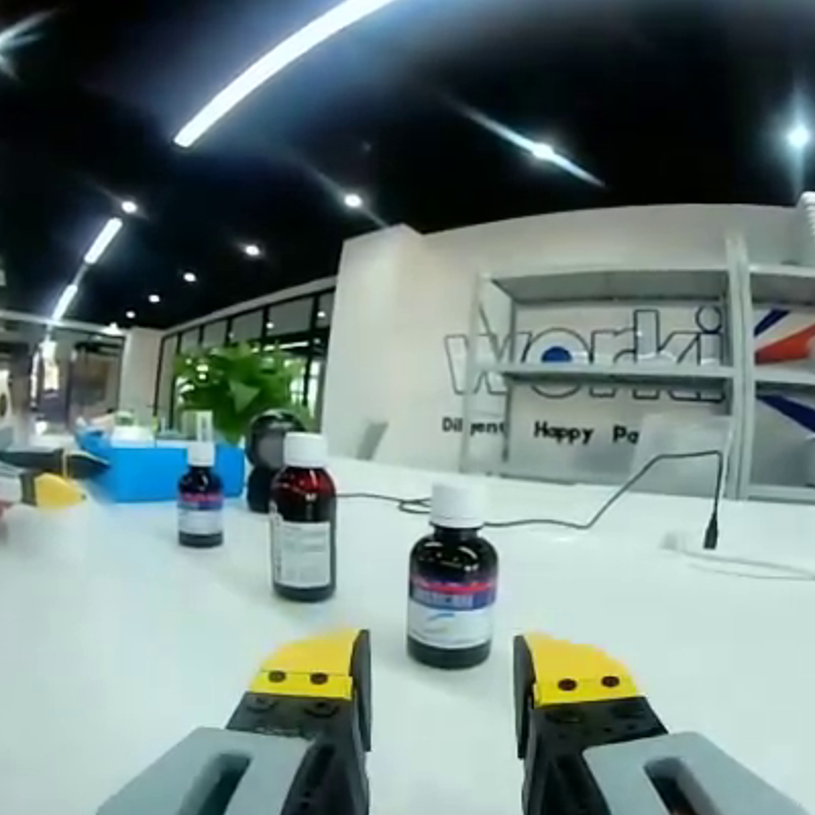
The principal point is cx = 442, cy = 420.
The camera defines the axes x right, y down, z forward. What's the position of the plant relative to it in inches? (-18.4, -3.8, 31.7)
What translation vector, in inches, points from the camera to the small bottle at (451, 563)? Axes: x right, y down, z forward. (-0.1, 2.5, 8.0)
